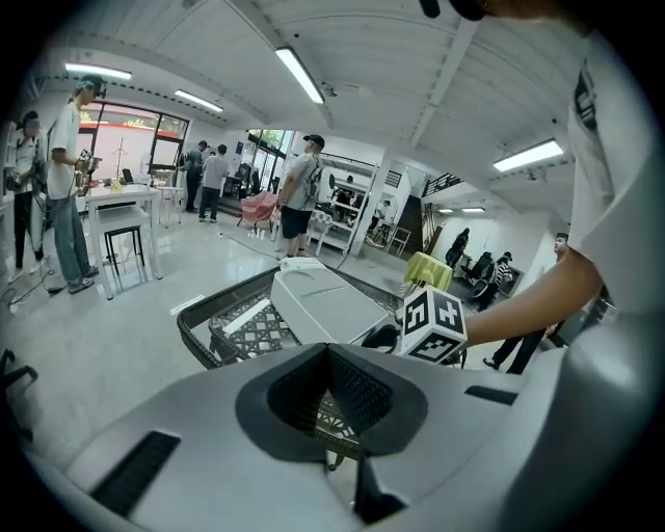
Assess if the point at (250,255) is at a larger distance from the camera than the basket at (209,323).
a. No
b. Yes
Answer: b
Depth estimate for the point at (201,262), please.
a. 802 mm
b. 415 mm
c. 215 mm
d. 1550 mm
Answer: d
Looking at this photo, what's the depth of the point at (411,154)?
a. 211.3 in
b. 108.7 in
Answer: b
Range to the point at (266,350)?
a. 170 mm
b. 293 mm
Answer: b
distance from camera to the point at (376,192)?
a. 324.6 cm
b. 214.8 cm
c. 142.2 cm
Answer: a
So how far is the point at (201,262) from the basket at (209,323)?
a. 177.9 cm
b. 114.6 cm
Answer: a
